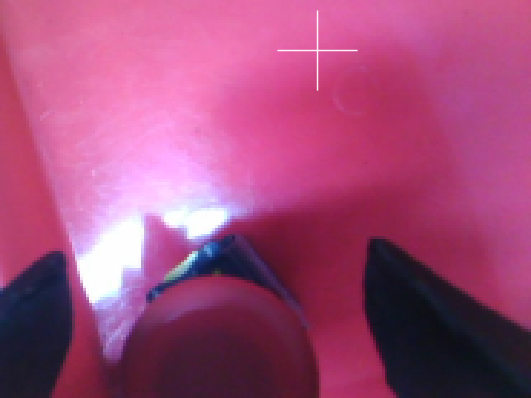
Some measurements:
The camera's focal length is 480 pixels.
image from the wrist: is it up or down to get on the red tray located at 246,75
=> up
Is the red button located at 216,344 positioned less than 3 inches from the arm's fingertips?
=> yes
